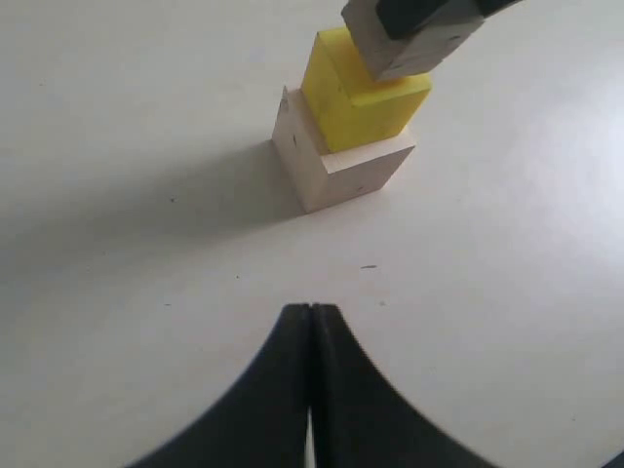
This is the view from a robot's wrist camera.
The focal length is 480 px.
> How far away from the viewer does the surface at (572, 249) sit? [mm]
The depth is 451 mm.
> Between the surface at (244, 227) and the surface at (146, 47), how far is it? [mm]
About 198 mm, straight-line.
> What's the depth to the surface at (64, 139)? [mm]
It's 395 mm away.
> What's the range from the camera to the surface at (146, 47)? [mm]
446 mm or so.
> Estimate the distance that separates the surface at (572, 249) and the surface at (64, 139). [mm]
Close to 457 mm.
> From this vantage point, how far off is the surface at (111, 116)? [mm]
412 mm, roughly.
